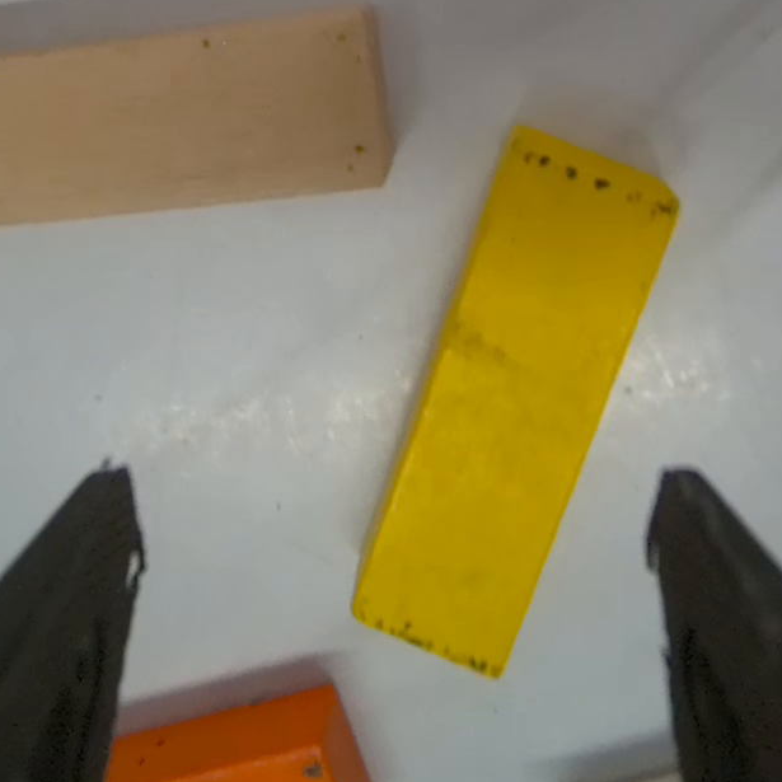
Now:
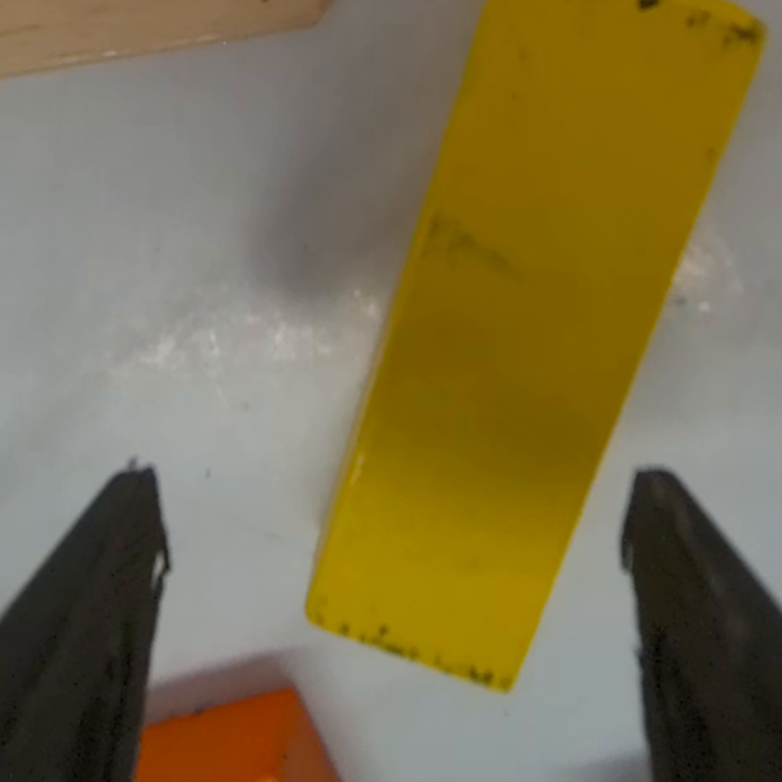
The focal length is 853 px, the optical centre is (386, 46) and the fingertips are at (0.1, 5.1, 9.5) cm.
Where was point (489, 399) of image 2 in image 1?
[489, 454]
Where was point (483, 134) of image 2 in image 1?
[491, 269]
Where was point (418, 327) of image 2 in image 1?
[441, 400]
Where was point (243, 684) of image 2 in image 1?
[293, 680]
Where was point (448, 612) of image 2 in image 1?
[456, 613]
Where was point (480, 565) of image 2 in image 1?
[480, 577]
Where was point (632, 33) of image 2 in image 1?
[591, 204]
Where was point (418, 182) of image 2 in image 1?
[445, 295]
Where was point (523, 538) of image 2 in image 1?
[511, 557]
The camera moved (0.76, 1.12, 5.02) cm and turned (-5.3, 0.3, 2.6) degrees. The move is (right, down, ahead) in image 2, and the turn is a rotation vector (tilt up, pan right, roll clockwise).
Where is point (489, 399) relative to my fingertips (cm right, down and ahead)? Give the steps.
Match in image 1: (489, 454)
Lens distortion: small, but non-square pixels can throw off triangulation
Depth by eye ≈ 10.3 cm
Right of the camera ≈ 1.2 cm
Down from the camera ≈ 4.0 cm
Offset = (right, down, depth) - fingertips = (1.2, 4.0, 10.3) - (0.1, 5.1, 9.5) = (1.1, -1.1, 0.8) cm
Would closing now pinch that exact spot? maybe
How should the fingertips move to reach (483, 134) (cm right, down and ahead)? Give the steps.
Match in image 1: (491, 269)
Lens distortion: small, but non-square pixels can throw off triangulation
Depth by eye ≈ 9.7 cm
Right of the camera = (x - centre x) · depth / focal length = (483 - 386) · 9.7 / 853 = 1.1 cm
Down from the camera = (y - centre y) · depth / focal length = (134 - 46) · 9.7 / 853 = 1.0 cm
Offset = (right, down, depth) - fingertips = (1.1, 1.0, 9.7) - (0.1, 5.1, 9.5) = (1.0, -4.1, 0.2) cm
Would closing now pinch that exact spot? no
